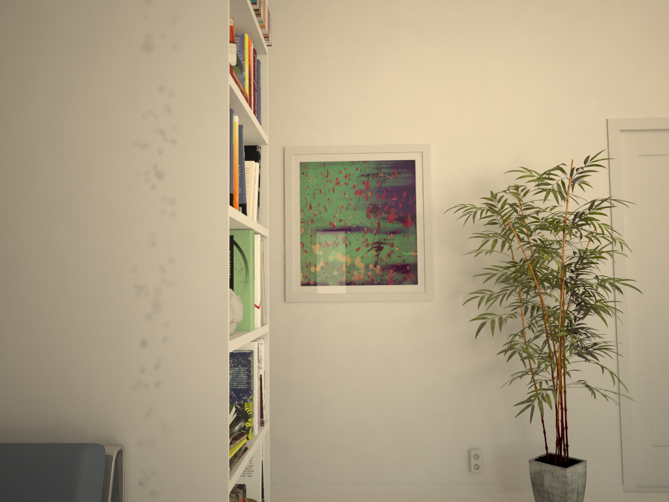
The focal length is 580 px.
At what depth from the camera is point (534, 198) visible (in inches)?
127

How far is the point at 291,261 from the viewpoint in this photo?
3236mm

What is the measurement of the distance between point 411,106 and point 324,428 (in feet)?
6.10

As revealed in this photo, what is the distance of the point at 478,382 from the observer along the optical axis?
3.17 m

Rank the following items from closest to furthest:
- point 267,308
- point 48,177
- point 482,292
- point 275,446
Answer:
point 48,177 → point 267,308 → point 482,292 → point 275,446

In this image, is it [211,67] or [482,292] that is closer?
[211,67]

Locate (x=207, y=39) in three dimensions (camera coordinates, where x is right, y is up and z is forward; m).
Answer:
(-0.34, 0.55, 1.54)

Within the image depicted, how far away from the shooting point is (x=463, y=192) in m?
3.24

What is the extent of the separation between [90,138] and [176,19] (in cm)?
39

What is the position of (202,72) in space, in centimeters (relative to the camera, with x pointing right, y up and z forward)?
(-35, 46, 154)

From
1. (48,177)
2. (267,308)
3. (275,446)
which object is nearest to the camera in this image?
(48,177)

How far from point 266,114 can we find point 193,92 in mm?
718

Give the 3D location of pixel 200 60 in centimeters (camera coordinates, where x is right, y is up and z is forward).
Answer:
(-36, 50, 154)

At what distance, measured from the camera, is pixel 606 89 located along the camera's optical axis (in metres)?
3.25

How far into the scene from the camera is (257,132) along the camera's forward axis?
6.70ft

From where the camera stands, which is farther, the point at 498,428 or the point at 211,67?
the point at 498,428

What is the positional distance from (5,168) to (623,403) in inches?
122

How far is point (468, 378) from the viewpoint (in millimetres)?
3174

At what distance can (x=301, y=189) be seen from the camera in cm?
326

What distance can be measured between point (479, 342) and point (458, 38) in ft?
5.65

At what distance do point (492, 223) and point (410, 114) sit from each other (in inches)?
33.0

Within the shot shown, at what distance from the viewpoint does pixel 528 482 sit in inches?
123

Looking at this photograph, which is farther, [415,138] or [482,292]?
[415,138]
